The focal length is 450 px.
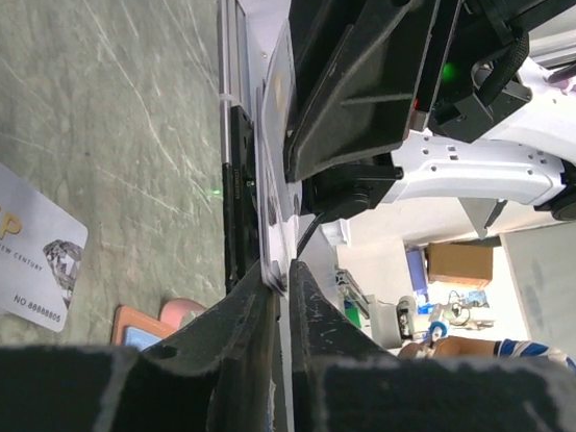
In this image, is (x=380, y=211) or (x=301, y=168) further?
(x=380, y=211)

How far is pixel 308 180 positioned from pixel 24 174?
269mm

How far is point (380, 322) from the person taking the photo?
1.124 meters

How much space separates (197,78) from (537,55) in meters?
0.573

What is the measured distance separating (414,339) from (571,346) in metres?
1.768

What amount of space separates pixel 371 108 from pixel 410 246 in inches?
97.75

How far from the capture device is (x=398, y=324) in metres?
1.127

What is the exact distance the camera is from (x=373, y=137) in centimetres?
20.0

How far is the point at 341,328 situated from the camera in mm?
87

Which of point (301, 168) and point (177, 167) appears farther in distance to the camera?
point (177, 167)

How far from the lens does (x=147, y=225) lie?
0.968 ft

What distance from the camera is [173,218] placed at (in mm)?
331

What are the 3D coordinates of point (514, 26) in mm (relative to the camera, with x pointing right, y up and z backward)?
(137, 115, -265)

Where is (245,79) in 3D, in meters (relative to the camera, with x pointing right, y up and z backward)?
(-0.054, 0.173, -0.573)

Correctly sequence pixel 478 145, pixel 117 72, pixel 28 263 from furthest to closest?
pixel 478 145
pixel 117 72
pixel 28 263

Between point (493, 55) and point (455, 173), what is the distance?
168mm

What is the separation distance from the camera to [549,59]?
2.286 feet

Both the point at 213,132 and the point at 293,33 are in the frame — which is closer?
the point at 293,33

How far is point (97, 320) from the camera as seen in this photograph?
0.233 metres

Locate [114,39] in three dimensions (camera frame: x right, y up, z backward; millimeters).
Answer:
(-116, 118, -302)

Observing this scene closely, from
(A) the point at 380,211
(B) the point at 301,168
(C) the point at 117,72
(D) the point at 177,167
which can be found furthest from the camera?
(A) the point at 380,211

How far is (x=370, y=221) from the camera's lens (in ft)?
7.196

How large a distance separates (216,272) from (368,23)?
264 millimetres
